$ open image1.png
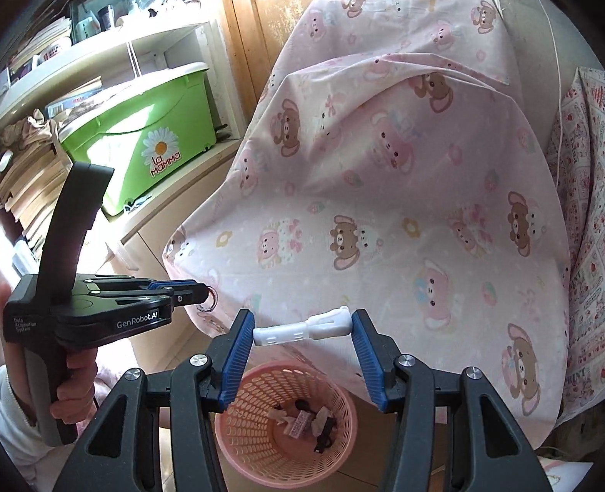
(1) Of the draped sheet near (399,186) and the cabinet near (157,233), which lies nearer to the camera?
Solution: The draped sheet.
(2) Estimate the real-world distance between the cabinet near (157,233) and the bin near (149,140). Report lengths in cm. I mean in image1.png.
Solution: Approx. 23.5 centimeters.
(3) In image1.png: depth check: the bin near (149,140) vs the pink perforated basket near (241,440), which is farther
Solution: The bin.
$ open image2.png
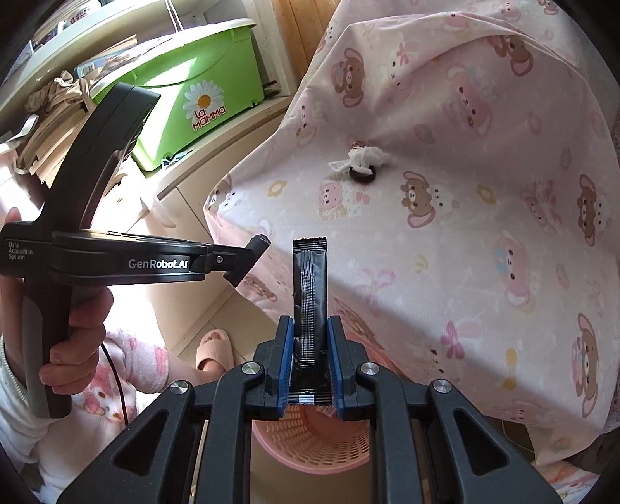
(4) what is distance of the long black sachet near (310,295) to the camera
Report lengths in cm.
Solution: Approx. 12.9 centimeters.
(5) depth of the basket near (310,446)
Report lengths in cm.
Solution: Approx. 35.7 centimeters.
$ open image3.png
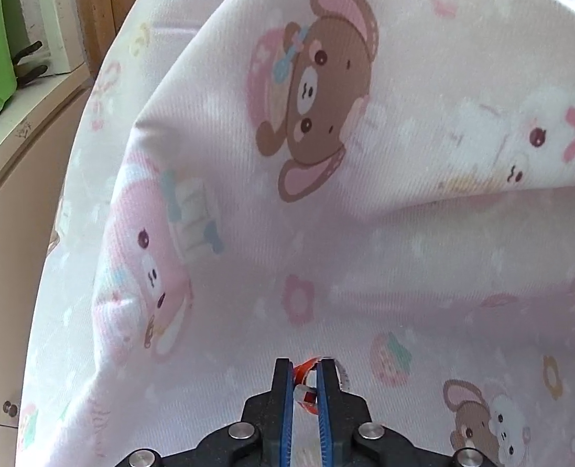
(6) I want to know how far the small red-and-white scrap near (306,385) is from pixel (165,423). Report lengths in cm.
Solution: Approx. 7.8 centimeters.
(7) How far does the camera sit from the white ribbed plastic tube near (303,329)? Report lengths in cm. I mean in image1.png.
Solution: Approx. 11.9 centimeters.
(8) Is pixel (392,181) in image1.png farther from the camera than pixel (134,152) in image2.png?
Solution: No.
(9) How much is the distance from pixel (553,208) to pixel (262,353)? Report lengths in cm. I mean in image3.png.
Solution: Approx. 16.1 centimeters.
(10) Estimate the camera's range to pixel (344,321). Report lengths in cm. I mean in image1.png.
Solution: Approx. 11.9 centimeters.
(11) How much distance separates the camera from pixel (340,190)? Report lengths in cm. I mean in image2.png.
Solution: Approx. 26.9 centimeters.
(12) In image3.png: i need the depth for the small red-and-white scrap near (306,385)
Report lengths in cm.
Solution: Approx. 11.3 centimeters.
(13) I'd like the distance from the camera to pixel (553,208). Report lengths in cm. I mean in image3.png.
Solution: Approx. 11.0 centimeters.
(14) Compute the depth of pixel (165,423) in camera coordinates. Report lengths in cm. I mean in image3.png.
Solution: Approx. 13.0 centimeters.
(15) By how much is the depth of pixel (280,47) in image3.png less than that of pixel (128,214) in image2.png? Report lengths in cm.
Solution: 28.1 centimeters.
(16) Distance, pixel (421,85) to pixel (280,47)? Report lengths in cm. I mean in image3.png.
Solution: Approx. 5.4 centimeters.
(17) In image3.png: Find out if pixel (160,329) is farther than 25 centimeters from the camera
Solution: No.
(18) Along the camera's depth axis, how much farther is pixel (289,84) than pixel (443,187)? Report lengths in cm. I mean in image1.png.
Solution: Approx. 6.0 centimeters.
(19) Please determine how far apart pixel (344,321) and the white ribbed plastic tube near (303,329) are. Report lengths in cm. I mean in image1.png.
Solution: Approx. 2.2 centimeters.
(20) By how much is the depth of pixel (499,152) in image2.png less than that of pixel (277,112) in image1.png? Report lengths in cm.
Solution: 15.3 centimeters.
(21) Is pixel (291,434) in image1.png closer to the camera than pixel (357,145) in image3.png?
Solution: No.
